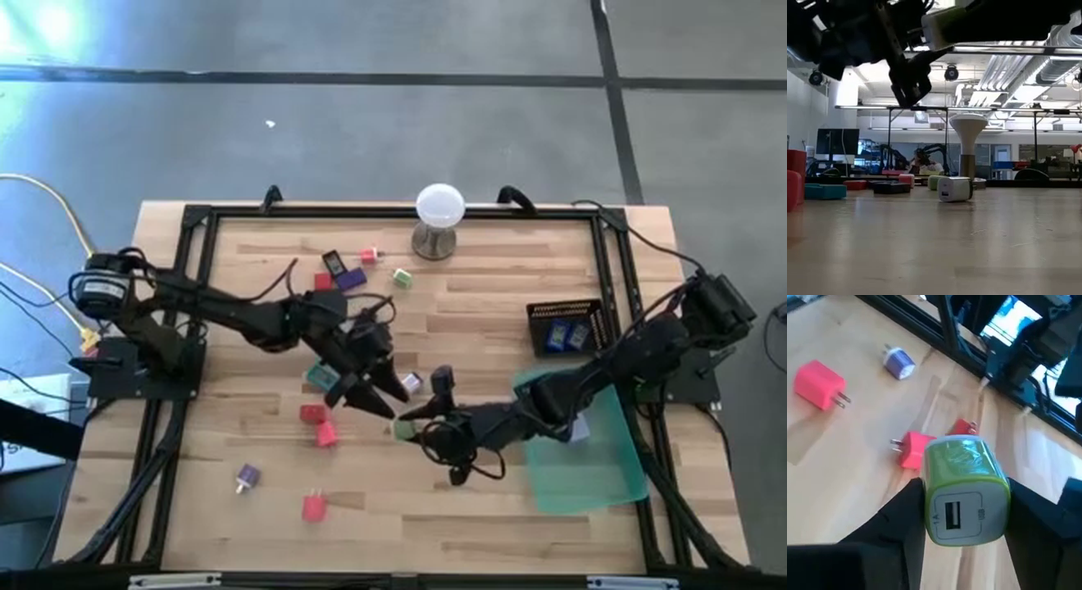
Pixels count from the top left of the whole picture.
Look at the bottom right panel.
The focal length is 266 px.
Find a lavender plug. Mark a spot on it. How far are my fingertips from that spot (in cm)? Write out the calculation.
Where the fingertips would meet: pixel (968, 487), depth ≈ 10.9 cm
Lavender plug: pixel (896, 361), depth ≈ 37.8 cm
Ahead = object depth − fingertip depth = 37.8 − 10.9 = 26.9 cm
Right of the fingertips ≈ -7.6 cm
Down from the fingertips ≈ -13.3 cm
Distance = √(ahead² + right² + down²) = √(26.9² + (-7.6)² + (-13.3)²) = 31.0 cm
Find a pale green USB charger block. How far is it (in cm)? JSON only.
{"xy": [966, 488], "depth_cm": 8.4}
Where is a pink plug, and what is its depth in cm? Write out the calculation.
Pixel: (819, 383)
Edges: (812, 403), (833, 372)
Apparent span = √((833 − 812)² + (403 − 372)²) = 37 px
Actual span ≈ 4.0 cm
Distance from the camera = focal length × actual span ÷ apparent span = 266 × 4.0 ÷ 37 = 28.8 cm
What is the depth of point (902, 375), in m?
0.388
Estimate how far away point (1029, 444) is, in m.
0.479
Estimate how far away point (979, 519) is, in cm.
8.7
